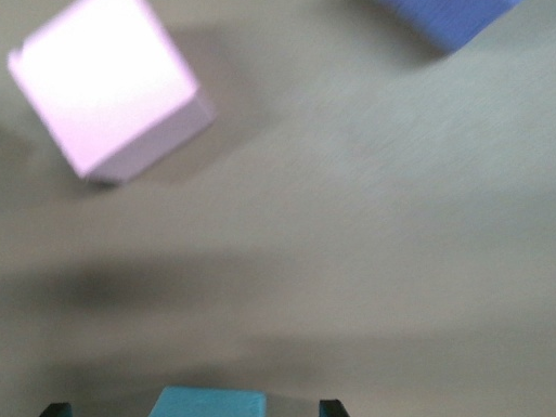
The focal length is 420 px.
Which side of the blue foam cube near [450, 18], left or right from the camera's view, is farther from the pink block near [103, 74] for a hand to reach in? right
Knock the pink block near [103, 74] into the blue foam cube near [450, 18]: which way does the blue foam cube near [450, 18] go on camera, right or left? right
